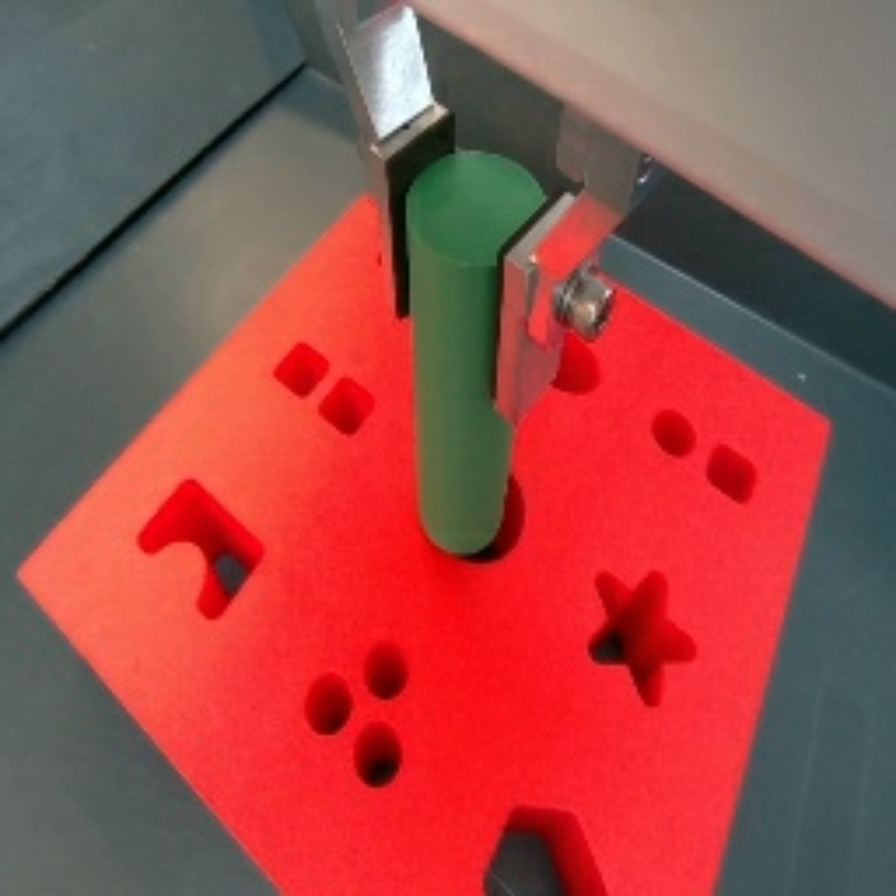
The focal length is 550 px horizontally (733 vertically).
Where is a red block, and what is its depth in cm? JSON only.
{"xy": [365, 708], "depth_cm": 17.3}
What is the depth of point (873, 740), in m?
0.224
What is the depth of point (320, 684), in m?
0.178
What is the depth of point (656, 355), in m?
0.242
